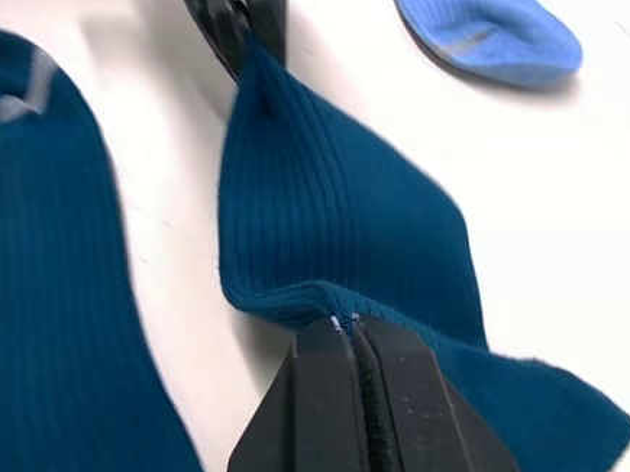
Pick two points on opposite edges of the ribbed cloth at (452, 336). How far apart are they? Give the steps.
Physical size ≈ 13.7 cm
Edge pixels: (224, 155), (614, 465)
Size in the image = √((614 − 224)² + (465 − 155)²) = 498 px
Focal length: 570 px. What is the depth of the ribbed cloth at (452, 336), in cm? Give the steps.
Distance = focal length × physical size / size in the image = 570 × 13.7 / 498 = 15.7 cm
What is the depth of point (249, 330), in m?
0.161
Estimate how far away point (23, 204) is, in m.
0.170
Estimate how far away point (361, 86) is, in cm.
23.5
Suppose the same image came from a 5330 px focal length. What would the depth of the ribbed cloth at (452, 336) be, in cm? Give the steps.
Distance = focal length × physical size / size in the image = 5330 × 13.7 / 498 = 146.6 cm
